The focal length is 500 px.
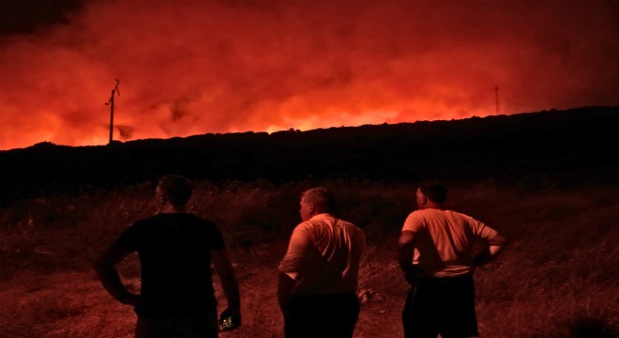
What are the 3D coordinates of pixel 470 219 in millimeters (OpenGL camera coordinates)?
(1185, -370, -3660)

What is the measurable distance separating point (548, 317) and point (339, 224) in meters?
3.58

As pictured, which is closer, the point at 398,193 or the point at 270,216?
the point at 270,216

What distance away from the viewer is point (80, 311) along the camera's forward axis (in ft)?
22.8

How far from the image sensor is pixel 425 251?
3484mm

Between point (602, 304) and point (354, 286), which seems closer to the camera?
point (354, 286)

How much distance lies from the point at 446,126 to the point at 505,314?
99.2 feet

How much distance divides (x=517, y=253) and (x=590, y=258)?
3.87ft

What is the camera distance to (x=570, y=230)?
34.4ft

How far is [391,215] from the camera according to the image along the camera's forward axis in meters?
12.9

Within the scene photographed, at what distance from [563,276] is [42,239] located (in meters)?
10.6

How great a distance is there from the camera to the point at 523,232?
11195 mm

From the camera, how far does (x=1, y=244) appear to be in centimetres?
1062

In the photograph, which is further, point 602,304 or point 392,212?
point 392,212

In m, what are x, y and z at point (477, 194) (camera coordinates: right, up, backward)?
(5.64, -0.86, -16.64)

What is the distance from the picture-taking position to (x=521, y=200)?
15969 millimetres

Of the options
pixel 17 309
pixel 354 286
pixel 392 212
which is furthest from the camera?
pixel 392 212

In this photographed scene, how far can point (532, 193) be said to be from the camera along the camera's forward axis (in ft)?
58.1

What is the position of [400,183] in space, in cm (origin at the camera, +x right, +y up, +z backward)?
(372, -59, -2020)

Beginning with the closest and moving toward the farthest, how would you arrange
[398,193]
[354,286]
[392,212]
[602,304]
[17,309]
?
[354,286]
[602,304]
[17,309]
[392,212]
[398,193]

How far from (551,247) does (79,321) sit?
8085 mm

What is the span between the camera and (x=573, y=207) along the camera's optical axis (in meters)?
14.1

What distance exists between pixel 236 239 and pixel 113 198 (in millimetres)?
6539
